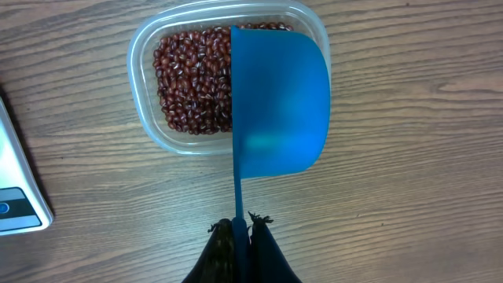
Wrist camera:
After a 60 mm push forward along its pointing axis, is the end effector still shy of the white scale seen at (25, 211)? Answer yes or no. Yes.
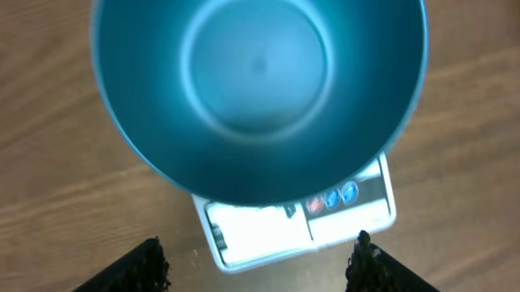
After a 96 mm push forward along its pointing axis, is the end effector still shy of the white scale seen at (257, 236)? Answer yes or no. Yes.
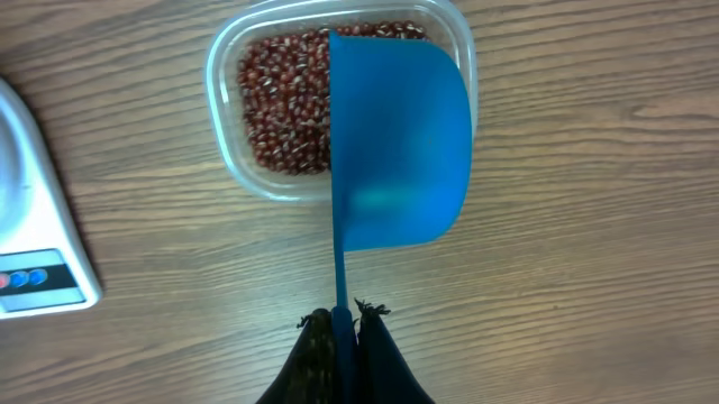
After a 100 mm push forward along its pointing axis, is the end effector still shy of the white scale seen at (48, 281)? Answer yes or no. Yes.
